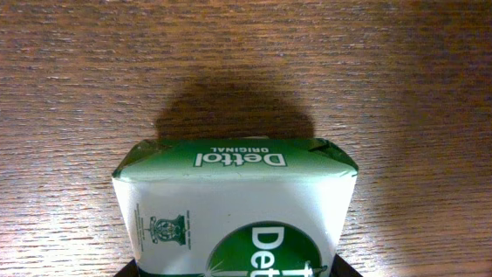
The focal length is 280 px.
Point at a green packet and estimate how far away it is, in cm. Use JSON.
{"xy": [235, 204], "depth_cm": 6.3}
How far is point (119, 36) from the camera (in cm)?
7.3
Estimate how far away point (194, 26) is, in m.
0.07
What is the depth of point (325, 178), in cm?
6.3
